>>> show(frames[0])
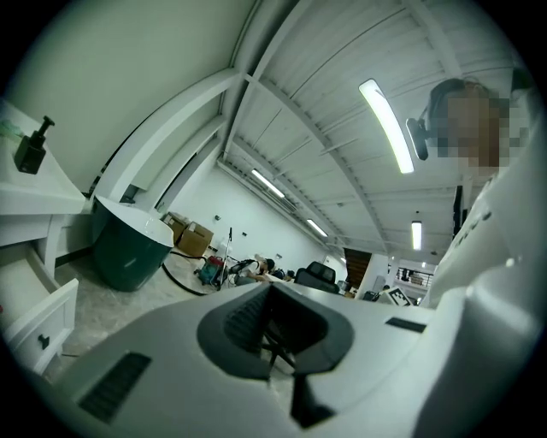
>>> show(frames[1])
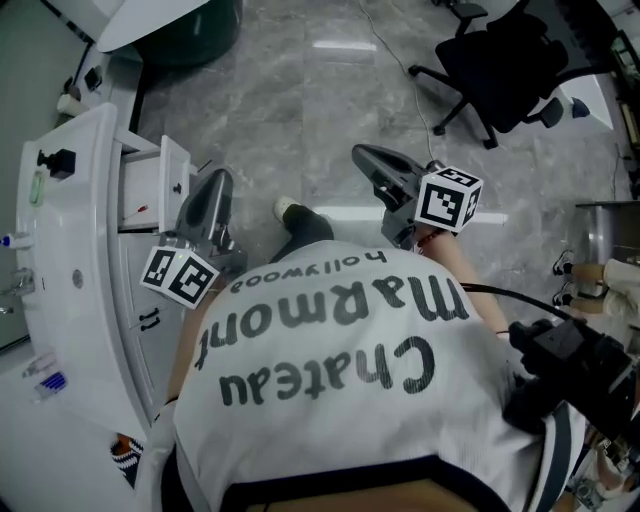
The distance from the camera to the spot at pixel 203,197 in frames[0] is 12 ft.
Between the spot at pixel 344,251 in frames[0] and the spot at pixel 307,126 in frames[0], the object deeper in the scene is the spot at pixel 344,251 in frames[0].
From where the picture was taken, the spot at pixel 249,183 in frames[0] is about 14 ft away.
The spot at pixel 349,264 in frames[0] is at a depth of 15 ft.
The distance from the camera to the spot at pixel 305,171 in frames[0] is 9 ft.
